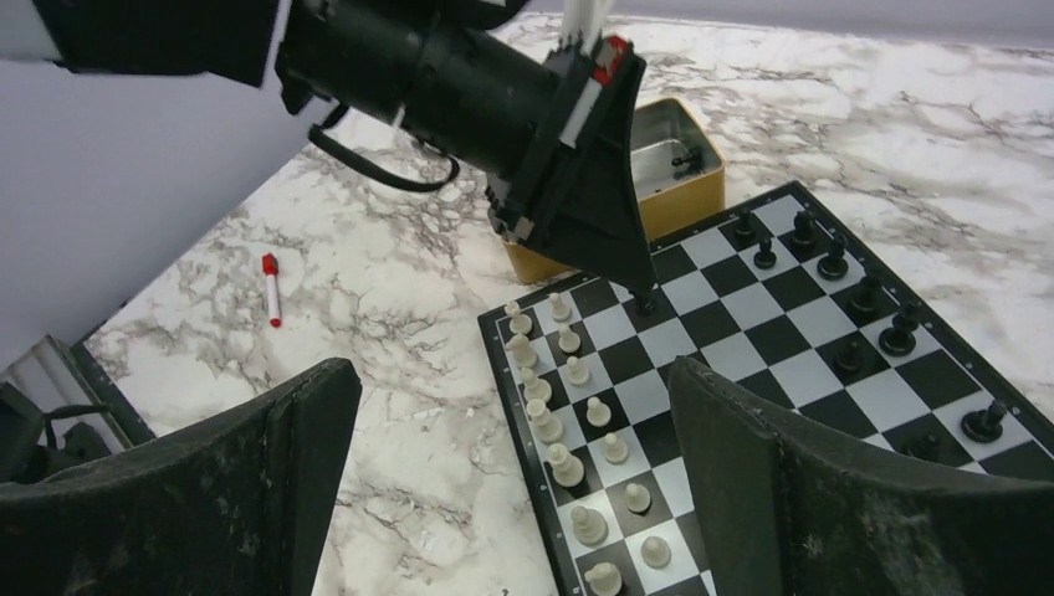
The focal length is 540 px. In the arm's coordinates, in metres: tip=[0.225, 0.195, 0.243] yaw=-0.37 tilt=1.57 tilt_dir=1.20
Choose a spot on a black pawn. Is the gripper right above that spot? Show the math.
Black pawn: at (982, 422)
Going straight down, the gripper lands at: (626, 564)
Offset right in the picture ~ 0.196 m
Offset up in the picture ~ 0.049 m
Picture right, in the arm's axes = (cos(yaw), sin(yaw)) = (cos(-0.37), sin(-0.37)) = (0.932, -0.362)
Picture up, in the arm's axes = (-sin(yaw), cos(yaw)) = (0.362, 0.932)
Move = offset right * picture right + offset up * picture up = 0.196 * (0.932, -0.362) + 0.049 * (0.362, 0.932) = (0.200, -0.025) m
Target = tip + move = (0.225, 0.195) + (0.200, -0.025) = (0.425, 0.170) m
Length of the move = sqrt(0.200**2 + (-0.025)**2) = 0.202 m
Lined up (within 0.02 m)? 0.202 >= 0.02, so no
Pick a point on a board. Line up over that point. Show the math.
Board: at (766, 322)
Going straight down, the gripper lands at: (626, 564)
Offset right in the picture ~ 0.113 m
Offset up in the picture ~ 0.145 m
Picture right, in the arm's axes = (cos(yaw), sin(yaw)) = (cos(-0.37), sin(-0.37)) = (0.932, -0.362)
Picture up, in the arm's axes = (-sin(yaw), cos(yaw)) = (0.362, 0.932)
Move = offset right * picture right + offset up * picture up = 0.113 * (0.932, -0.362) + 0.145 * (0.362, 0.932) = (0.158, 0.094) m
Target = tip + move = (0.225, 0.195) + (0.158, 0.094) = (0.383, 0.289) m
Length of the move = sqrt(0.158**2 + 0.094**2) = 0.184 m
Already lined up (within 0.02 m)? 0.184 >= 0.02, so no
